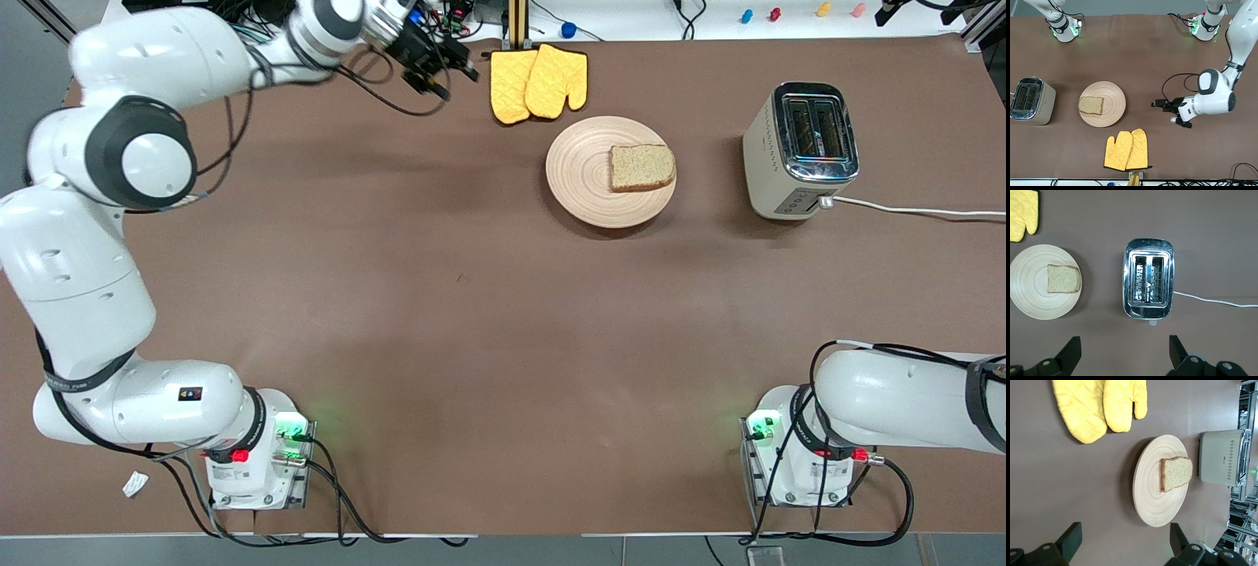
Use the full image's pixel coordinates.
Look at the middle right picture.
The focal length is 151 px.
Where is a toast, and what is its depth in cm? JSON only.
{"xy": [1064, 279], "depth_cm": 58.6}
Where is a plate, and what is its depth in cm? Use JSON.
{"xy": [1031, 302], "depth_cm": 61.4}
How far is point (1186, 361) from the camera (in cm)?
10.3
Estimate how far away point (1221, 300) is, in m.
0.634
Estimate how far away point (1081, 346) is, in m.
0.649
